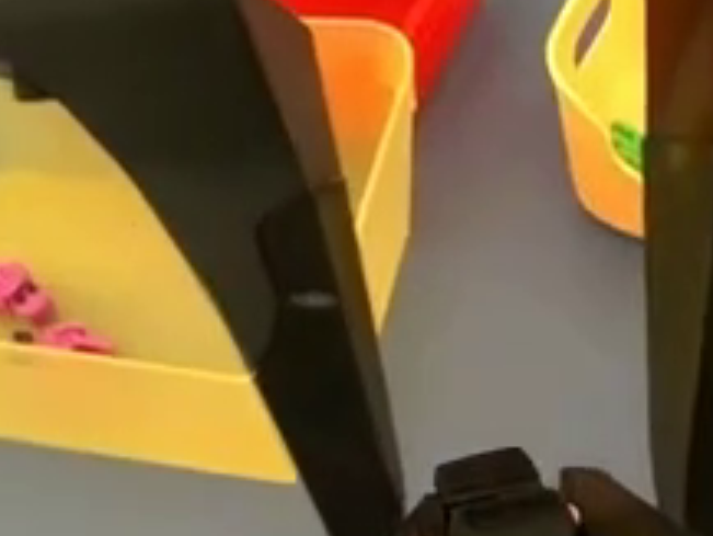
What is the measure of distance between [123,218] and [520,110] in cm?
14.4

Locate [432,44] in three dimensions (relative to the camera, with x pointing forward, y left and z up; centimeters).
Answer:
(36.4, -2.5, 7.5)

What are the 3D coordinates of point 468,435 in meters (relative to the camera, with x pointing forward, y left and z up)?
(0.299, -0.032, -0.048)

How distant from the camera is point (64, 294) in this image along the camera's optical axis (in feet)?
1.16

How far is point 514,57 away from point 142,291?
0.521 ft

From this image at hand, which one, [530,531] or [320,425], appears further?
[320,425]

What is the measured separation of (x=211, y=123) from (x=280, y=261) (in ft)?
0.05

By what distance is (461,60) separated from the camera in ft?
1.30

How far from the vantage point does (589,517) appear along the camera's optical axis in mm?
92

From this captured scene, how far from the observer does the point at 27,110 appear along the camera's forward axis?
377 mm

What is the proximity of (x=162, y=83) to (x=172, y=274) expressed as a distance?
0.845ft

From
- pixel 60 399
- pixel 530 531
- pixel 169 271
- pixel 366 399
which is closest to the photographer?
pixel 530 531

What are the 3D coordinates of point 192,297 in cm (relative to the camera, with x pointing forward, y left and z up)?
(34.5, 5.3, -1.0)

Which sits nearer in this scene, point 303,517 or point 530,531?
point 530,531

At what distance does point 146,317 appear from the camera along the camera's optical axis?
1.122ft

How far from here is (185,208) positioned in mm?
107

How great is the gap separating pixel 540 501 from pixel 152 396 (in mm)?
185

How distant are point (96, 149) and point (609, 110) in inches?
7.04

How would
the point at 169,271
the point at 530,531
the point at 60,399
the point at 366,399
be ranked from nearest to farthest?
the point at 530,531 < the point at 366,399 < the point at 60,399 < the point at 169,271

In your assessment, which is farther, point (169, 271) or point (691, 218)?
point (169, 271)

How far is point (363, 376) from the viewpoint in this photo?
0.11 metres

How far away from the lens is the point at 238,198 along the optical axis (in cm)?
10.7

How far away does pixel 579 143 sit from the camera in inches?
12.27
